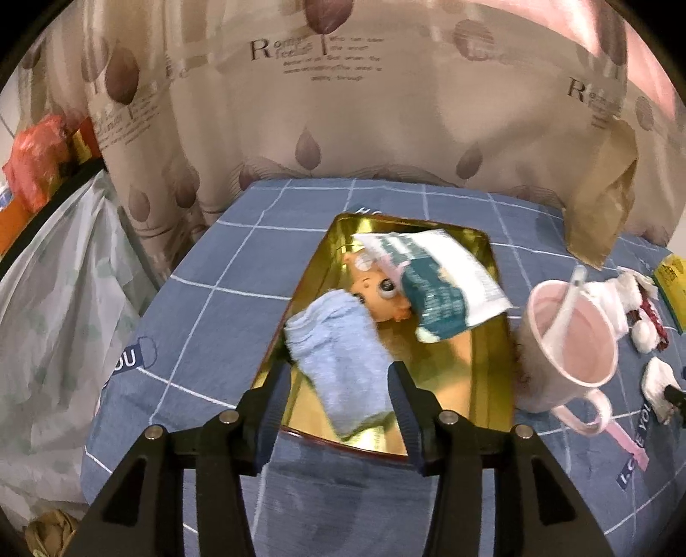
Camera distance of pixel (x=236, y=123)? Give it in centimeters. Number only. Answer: 39.0
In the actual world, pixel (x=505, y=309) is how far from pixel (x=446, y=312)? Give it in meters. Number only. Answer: 0.056
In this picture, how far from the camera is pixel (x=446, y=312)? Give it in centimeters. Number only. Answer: 15.9
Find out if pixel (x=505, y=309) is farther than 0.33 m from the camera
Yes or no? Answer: No.
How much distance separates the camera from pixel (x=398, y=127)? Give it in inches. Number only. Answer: 14.3
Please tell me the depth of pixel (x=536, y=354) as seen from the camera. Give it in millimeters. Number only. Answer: 134
